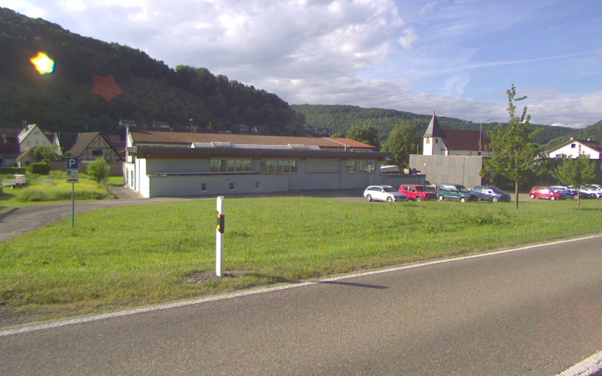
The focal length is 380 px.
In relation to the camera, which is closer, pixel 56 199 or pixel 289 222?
pixel 289 222

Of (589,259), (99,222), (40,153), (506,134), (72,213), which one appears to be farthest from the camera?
(40,153)

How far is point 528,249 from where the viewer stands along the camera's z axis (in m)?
7.89

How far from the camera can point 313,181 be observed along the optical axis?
4843cm

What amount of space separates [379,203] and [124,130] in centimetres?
4935

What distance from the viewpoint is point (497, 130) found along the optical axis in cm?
2426

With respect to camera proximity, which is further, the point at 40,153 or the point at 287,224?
the point at 40,153

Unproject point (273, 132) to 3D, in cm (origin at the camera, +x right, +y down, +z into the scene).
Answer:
(-532, -1033, 7333)

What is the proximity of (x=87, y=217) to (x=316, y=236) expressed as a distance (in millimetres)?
11633

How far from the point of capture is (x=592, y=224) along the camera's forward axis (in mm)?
12562

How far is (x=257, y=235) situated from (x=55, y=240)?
5.35m

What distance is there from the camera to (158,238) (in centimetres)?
1045

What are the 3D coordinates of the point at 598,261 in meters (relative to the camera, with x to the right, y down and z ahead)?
(5.11, 1.21, 6.96)

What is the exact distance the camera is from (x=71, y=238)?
964cm

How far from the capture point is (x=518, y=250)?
7731mm

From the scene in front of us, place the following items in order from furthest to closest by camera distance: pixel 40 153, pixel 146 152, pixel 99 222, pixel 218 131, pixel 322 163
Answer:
1. pixel 40 153
2. pixel 218 131
3. pixel 322 163
4. pixel 146 152
5. pixel 99 222

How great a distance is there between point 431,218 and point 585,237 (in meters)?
6.05

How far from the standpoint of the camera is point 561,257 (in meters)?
7.22

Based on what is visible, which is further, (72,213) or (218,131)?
(218,131)

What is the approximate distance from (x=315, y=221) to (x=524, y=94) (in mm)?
16278

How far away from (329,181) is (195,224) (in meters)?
36.0

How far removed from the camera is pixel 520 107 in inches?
926

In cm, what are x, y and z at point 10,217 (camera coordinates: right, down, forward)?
(-1409, 139, 1777)
